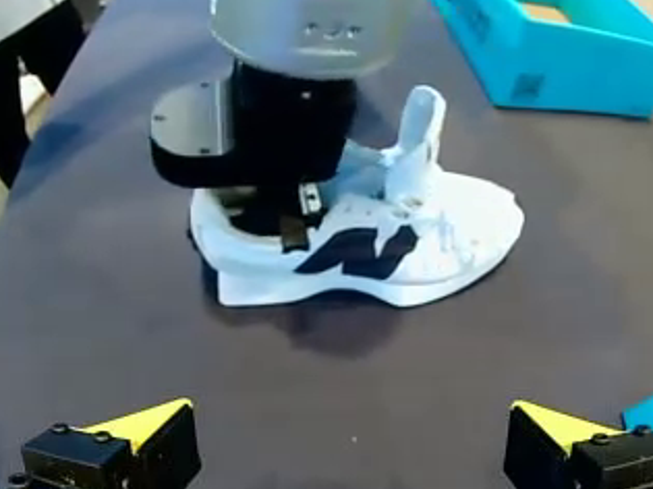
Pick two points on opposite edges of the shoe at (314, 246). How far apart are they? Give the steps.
Actual size ≈ 24.3 cm
Edges: (218, 292), (466, 176)
Size in pixels = √((466 - 218)² + (292 - 176)²) = 274 px
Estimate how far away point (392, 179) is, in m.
0.329
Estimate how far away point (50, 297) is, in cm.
35.9
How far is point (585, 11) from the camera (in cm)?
66.7
